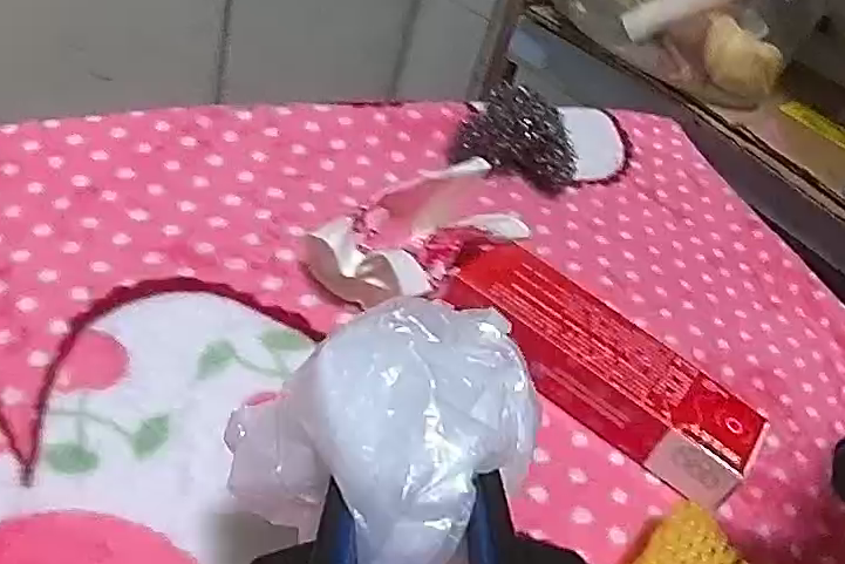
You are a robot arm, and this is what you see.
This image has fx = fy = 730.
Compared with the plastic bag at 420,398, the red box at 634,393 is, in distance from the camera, farther.
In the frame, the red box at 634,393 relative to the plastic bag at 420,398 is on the right.
